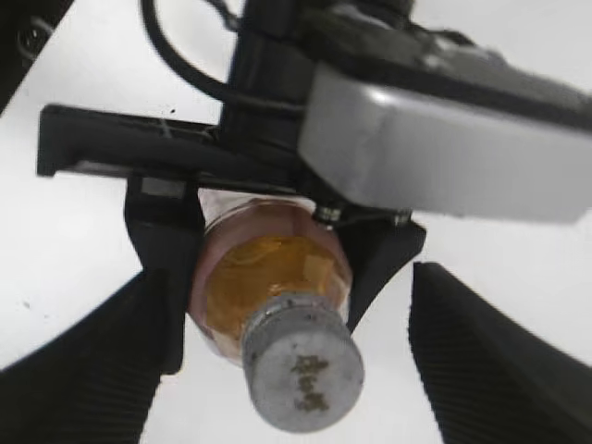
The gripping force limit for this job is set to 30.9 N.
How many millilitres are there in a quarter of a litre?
250 millilitres

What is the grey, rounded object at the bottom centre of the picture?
It is a cap with dark yellowish marks on its top.

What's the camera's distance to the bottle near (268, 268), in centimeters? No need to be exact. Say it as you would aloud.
Fourteen centimetres

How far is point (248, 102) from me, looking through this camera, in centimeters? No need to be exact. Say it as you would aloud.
Thirteen centimetres

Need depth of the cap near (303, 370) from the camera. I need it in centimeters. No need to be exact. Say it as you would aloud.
Eleven centimetres

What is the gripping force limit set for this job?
30.9 N

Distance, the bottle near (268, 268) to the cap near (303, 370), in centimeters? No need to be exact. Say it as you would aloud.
Four centimetres

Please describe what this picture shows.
The picture shows a black and grey mechanical gripper around a container with an amber-coloured section and a grey cap, against a pale background.

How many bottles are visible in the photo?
There is one bottle visible.

